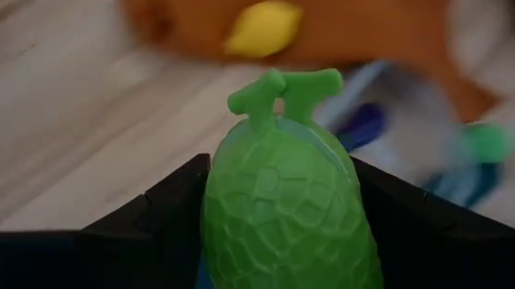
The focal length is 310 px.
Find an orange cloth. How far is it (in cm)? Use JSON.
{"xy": [370, 13], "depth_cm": 27.4}
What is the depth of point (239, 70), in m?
0.287
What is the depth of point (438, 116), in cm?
29.7
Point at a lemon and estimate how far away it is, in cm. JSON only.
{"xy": [265, 27], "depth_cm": 25.6}
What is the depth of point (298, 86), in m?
0.085
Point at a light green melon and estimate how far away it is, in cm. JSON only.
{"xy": [287, 196], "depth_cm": 7.1}
